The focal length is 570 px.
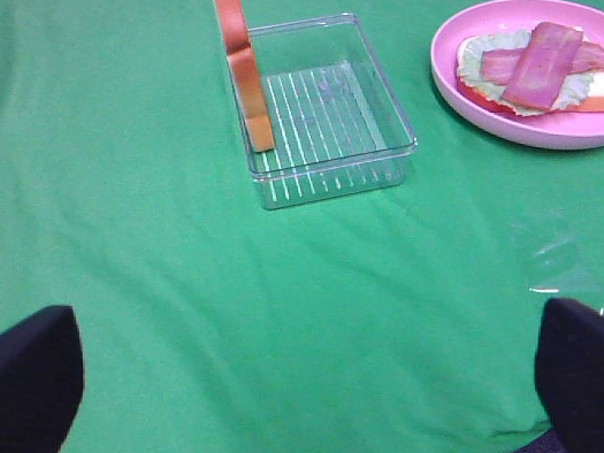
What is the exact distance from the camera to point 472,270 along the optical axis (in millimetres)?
419

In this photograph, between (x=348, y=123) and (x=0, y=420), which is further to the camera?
(x=348, y=123)

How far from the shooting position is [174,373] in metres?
0.382

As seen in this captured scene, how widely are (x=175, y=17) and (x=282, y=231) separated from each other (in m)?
0.332

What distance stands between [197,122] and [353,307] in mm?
240

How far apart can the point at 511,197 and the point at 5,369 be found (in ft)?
1.400

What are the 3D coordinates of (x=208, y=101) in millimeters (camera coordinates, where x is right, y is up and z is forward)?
(-91, 121, 547)

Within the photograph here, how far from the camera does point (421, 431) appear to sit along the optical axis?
0.353 metres

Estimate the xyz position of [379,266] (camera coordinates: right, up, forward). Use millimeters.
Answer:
(57, -29, 425)

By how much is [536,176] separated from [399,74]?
0.567ft

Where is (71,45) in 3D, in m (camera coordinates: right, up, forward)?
(-0.248, 0.196, 0.610)

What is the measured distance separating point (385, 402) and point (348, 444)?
3.5 centimetres

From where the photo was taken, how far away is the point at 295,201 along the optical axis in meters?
0.459

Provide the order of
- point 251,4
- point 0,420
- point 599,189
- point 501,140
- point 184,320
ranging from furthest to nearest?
point 251,4 > point 501,140 > point 599,189 > point 184,320 > point 0,420

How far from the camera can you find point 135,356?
0.390m

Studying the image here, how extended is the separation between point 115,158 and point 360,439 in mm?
315

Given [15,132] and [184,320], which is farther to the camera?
[15,132]

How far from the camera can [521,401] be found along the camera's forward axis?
36.1cm

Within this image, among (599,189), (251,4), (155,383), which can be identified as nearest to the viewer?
(155,383)

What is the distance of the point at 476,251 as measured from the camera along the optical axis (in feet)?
1.408

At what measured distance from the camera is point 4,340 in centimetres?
10.2

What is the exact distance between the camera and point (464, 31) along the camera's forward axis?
0.571m
